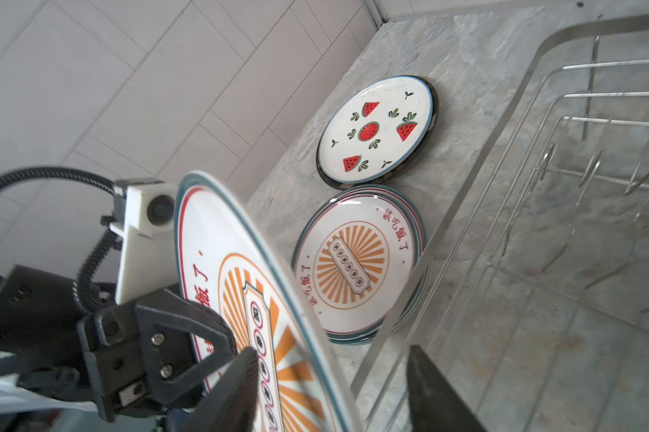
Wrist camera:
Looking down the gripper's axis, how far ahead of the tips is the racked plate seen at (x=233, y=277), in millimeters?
44 mm in the pointing direction.
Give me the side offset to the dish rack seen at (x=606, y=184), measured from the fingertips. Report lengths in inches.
Should be 11 in right.
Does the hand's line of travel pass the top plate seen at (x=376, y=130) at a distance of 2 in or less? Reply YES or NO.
NO
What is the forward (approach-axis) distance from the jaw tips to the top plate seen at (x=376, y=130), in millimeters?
408 mm more.
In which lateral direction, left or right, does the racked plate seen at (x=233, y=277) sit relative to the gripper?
Left, no doubt.
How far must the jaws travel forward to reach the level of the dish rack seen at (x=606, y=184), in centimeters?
Roughly 18 cm.
